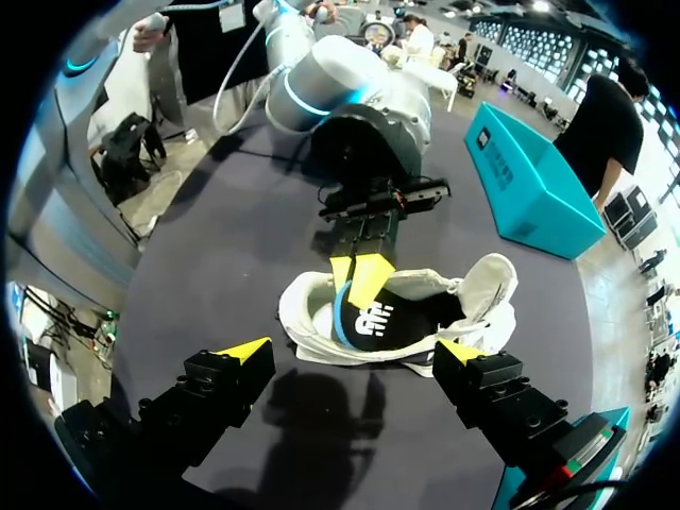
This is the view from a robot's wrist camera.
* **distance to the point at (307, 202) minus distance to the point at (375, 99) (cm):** 12.3
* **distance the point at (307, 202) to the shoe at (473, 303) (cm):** 27.9
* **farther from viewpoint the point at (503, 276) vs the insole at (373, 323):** insole at (373, 323)
